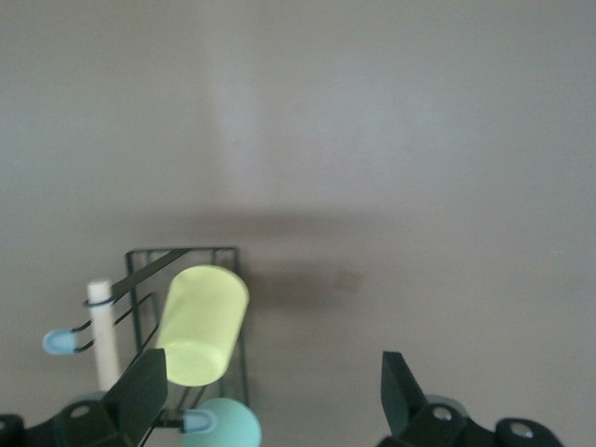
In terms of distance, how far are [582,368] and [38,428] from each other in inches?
20.94

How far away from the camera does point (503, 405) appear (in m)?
0.44

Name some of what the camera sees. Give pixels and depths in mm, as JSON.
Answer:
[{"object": "yellow cup", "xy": [203, 323], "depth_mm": 290}, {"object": "green cup", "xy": [225, 429], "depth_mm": 313}]

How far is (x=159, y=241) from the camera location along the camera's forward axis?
0.43m

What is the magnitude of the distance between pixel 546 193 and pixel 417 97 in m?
0.18

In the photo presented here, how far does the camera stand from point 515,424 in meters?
0.10

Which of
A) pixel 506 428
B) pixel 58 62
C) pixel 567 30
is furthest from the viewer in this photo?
pixel 58 62

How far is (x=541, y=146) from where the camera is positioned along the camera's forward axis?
393 mm

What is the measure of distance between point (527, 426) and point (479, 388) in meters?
0.41

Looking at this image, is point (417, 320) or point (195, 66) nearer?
point (195, 66)

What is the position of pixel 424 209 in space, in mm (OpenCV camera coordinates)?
(142, -15, 411)

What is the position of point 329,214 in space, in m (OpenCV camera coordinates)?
(0.036, -0.010, 0.418)

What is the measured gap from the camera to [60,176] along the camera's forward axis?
430 millimetres

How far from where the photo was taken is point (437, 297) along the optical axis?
42.4 centimetres

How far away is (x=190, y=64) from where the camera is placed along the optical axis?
40.3cm

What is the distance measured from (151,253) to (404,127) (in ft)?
1.07

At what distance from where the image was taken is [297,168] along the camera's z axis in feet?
1.35

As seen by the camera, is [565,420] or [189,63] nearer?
[189,63]
